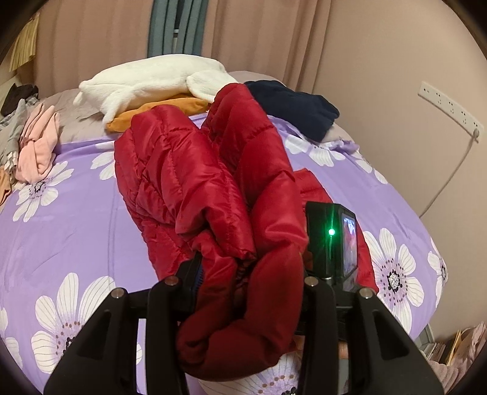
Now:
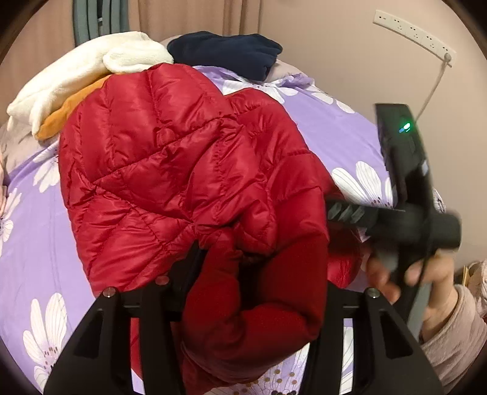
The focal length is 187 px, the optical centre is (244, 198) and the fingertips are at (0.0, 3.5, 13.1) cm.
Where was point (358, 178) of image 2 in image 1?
[379, 241]
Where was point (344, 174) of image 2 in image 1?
[370, 236]
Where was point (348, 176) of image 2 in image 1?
[373, 239]
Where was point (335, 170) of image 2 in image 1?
[364, 233]
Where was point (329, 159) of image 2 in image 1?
[361, 223]
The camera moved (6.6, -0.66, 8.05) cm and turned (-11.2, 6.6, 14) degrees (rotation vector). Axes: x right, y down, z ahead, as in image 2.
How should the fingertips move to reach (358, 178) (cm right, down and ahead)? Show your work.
In image 1: (379, 241)
Lens distortion: too large to triangulate
Depth by eye ≈ 28.8 cm
Right of the camera ≈ 20.3 cm
Down from the camera ≈ -3.6 cm
From the fingertips = (right, down, depth) − fingertips = (20.3, -3.6, 28.8) − (0.0, 3.5, 13.1) = (20.3, -7.1, 15.7) cm
Between the fingers? no
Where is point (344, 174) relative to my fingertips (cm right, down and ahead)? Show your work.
In image 1: (370, 236)
Lens distortion: too large to triangulate
Depth by eye ≈ 28.8 cm
Right of the camera ≈ 17.2 cm
Down from the camera ≈ -4.3 cm
From the fingertips = (right, down, depth) − fingertips = (17.2, -4.3, 28.8) − (0.0, 3.5, 13.1) = (17.2, -7.8, 15.7) cm
Between the fingers? no
